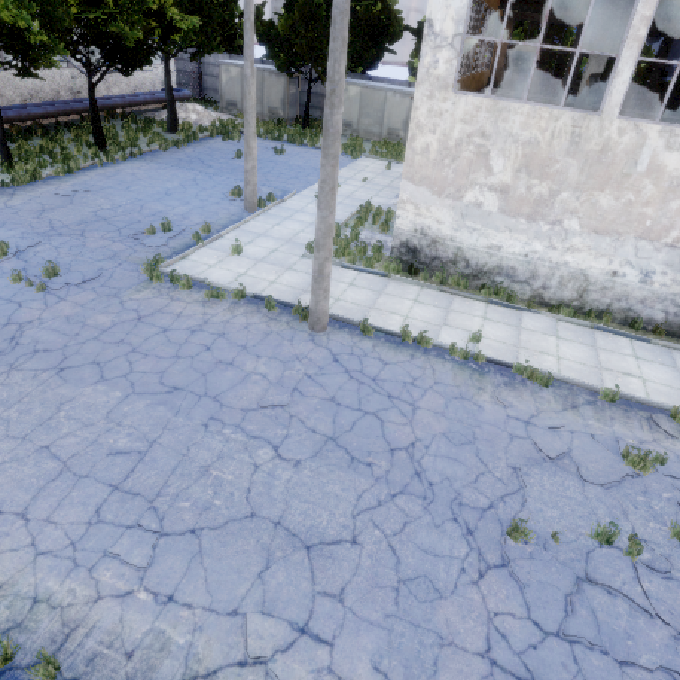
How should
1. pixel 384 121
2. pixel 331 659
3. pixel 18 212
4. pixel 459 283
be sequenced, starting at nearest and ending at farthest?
pixel 331 659 → pixel 459 283 → pixel 18 212 → pixel 384 121

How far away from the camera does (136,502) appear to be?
7.61 m

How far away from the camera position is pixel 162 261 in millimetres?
13986

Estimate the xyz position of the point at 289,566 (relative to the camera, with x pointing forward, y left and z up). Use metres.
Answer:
(6.86, 0.67, -3.10)

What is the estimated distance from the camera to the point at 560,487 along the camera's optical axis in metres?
8.30

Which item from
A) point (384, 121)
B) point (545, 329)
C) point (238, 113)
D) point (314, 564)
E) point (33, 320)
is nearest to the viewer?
point (314, 564)

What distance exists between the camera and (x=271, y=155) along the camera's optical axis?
26.0 metres

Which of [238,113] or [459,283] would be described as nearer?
[459,283]

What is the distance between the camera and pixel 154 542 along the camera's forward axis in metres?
7.06

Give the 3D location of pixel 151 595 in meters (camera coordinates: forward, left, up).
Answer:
(6.50, 2.40, -3.26)

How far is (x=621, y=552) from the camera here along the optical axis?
24.3 feet

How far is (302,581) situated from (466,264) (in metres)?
10.3

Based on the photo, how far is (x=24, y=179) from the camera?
60.9 ft

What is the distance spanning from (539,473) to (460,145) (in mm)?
8750

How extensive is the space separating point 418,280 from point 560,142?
17.9 ft

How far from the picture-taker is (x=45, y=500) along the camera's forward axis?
7.53 meters

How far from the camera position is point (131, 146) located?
80.1ft

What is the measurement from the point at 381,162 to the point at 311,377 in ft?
66.7

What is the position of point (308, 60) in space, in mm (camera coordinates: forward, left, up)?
(28871, 1894, 17551)

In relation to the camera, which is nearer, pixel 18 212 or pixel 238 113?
pixel 18 212

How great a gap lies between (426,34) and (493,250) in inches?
237

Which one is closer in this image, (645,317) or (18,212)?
(645,317)

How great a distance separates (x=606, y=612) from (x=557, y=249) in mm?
9339
